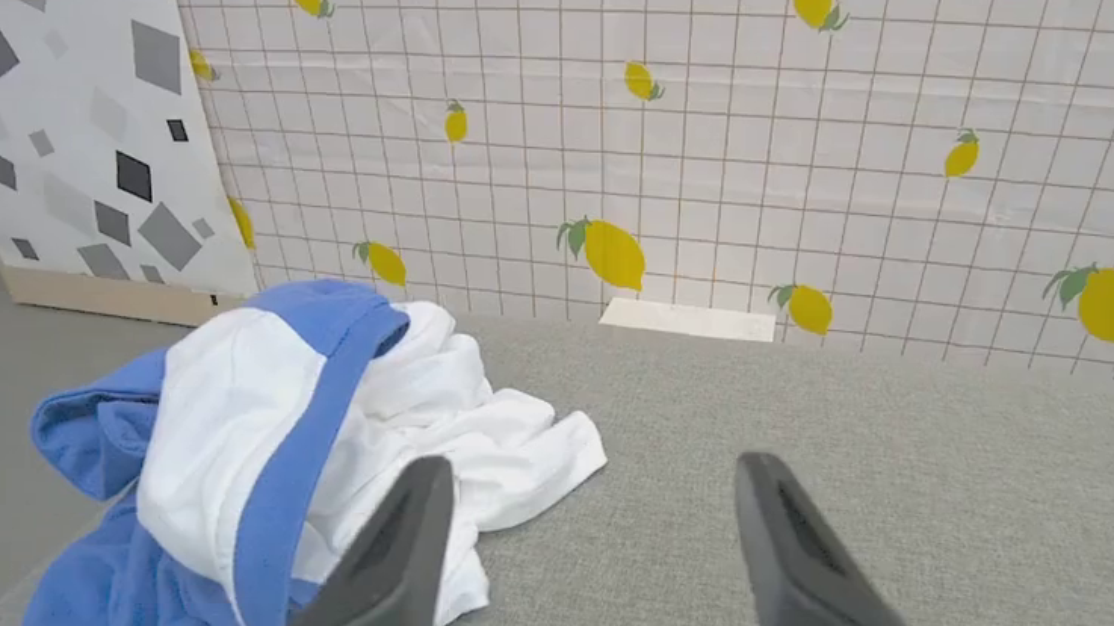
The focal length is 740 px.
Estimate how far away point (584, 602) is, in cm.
27.8
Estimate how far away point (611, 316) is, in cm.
98.2
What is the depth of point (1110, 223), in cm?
79.7
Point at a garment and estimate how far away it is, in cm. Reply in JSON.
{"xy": [222, 495], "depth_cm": 22.6}
